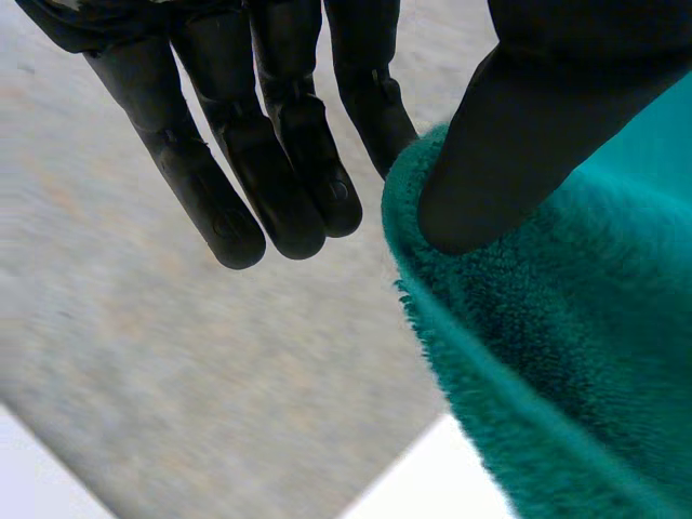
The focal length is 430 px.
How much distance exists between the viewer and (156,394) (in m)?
0.571

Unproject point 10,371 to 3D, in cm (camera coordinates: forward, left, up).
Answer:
(53.8, 43.1, -13.9)

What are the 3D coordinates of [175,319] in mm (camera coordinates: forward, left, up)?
(579, 234, -77)

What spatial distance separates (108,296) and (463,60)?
2.069ft

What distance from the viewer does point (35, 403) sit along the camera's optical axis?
543mm

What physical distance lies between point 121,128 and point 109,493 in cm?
48.9

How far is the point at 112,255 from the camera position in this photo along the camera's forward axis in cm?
56.6

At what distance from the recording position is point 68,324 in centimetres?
55.3

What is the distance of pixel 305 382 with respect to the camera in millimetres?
613

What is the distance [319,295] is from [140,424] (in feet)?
0.975

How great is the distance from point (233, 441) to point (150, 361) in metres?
0.159

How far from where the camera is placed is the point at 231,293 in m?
0.595

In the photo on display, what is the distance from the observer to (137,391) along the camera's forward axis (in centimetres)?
56.7

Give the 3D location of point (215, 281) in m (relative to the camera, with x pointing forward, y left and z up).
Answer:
(0.591, 0.183, -0.026)

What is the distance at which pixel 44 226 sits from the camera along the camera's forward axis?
550 millimetres

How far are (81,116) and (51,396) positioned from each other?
1.218 ft

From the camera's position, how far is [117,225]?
0.568m

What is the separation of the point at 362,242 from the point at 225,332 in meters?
0.235
